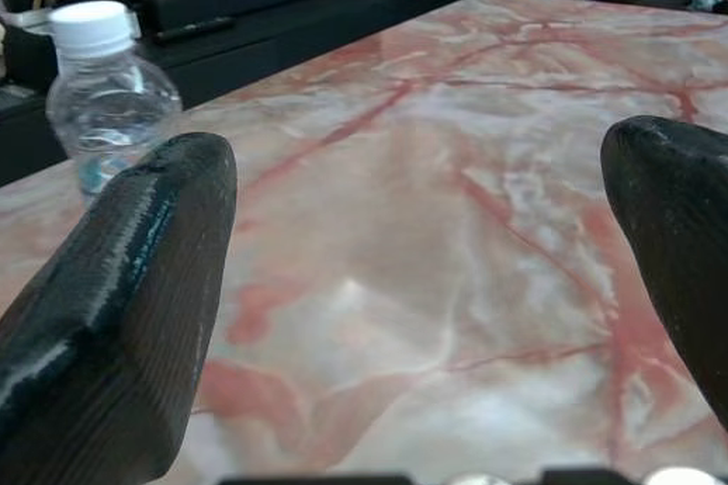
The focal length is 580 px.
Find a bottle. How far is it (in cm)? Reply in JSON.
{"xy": [103, 89], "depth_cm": 22.6}
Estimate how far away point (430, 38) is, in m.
0.627
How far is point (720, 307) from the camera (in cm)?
7.1
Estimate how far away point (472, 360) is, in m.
0.231
